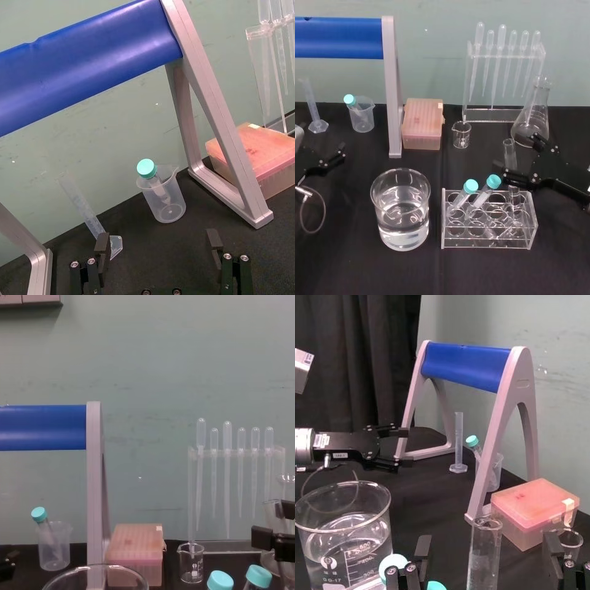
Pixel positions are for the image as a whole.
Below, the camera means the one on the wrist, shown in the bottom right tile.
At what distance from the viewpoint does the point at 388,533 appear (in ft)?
0.991

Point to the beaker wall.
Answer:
(335,550)

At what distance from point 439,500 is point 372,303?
0.701 m

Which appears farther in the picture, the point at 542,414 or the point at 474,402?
the point at 474,402

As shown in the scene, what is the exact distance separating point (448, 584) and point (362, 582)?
0.110m

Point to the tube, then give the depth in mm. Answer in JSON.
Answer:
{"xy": [484, 557], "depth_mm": 163}

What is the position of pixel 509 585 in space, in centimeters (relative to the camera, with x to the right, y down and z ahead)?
(8.2, 17.8, 33.6)

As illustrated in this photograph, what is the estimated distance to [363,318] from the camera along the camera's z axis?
39.50 inches

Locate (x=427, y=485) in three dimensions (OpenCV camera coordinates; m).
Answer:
(-0.030, 0.087, 0.573)

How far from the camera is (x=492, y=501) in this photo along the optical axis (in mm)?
432

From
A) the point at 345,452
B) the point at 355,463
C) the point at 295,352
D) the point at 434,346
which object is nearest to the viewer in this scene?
the point at 295,352

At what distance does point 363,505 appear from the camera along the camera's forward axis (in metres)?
0.340

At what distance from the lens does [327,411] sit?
3.997ft

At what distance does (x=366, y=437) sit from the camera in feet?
1.539

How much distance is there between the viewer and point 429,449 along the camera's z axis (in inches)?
27.98

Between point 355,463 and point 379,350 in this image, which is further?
point 379,350

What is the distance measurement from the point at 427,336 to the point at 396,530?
1.159m

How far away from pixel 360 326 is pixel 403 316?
0.173 meters

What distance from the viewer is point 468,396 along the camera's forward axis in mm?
1183
